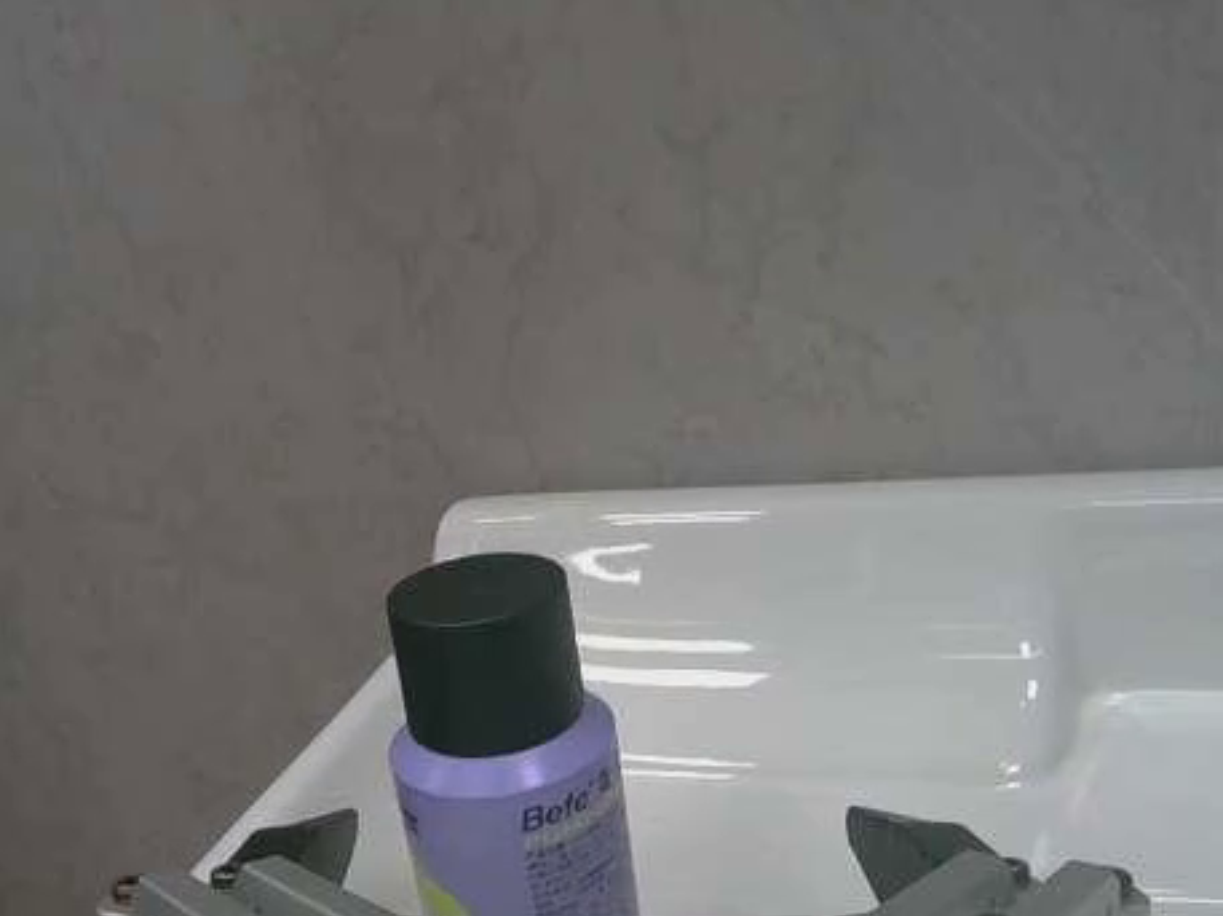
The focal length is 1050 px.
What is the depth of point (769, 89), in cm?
31.6
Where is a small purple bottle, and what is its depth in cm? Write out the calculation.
Pixel: (507, 772)
Opposite edges: (393, 756), (613, 728)
Apparent size = √((613 - 393)² + (756 - 728)²) = 222 px
Real size ≈ 4.0 cm
Distance from the camera = focal length · real size / apparent size = 1050 · 4.0 / 222 = 18.9 cm
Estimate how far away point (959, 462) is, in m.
0.34
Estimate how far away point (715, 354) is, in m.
0.35
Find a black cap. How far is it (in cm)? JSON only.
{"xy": [483, 628], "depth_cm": 17.1}
